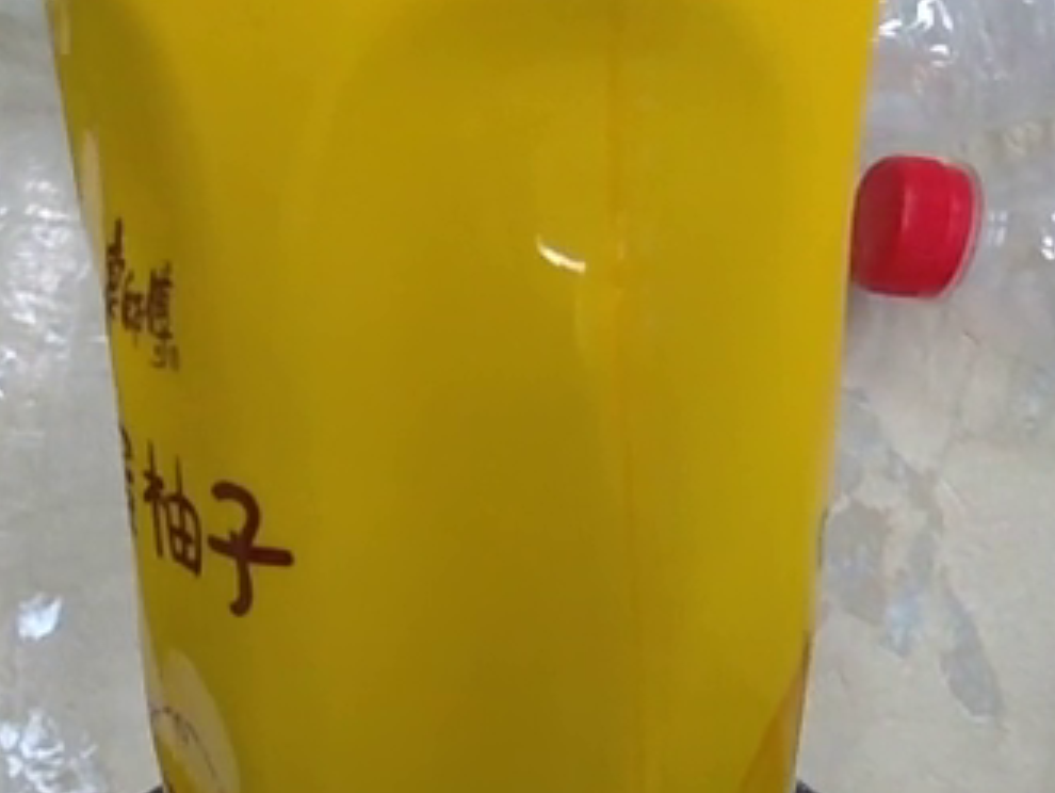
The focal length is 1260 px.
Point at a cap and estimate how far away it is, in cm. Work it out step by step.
Pixel: (919, 203)
Endpoints: (907, 297), (923, 157)
Size in the image = sqrt((923 - 907)^2 + (297 - 157)^2) = 141 px
Actual size: about 3.1 cm
Distance = focal length * actual size / size in the image = 1260 * 3.1 / 141 = 27.7 cm
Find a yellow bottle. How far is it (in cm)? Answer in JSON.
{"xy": [465, 75], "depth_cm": 5.2}
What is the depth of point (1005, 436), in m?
0.32
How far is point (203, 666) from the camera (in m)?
0.07
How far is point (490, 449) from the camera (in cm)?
5.8
